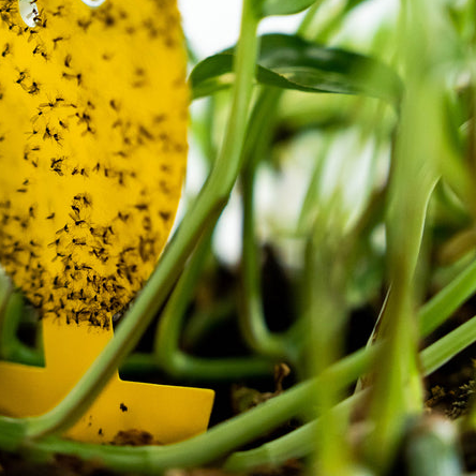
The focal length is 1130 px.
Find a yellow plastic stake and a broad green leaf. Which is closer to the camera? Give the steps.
Yellow plastic stake: at (74, 174), depth ≈ 26.4 cm
Broad green leaf: at (303, 70), depth ≈ 29.2 cm
Compare the depths: 26.4 < 29.2
Closer: yellow plastic stake
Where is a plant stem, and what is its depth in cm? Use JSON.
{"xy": [176, 244], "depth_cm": 25.6}
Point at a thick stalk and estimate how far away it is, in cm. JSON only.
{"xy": [407, 237], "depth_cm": 22.5}
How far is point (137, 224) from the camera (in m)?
0.272
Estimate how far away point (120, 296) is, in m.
0.272
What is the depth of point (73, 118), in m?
0.263
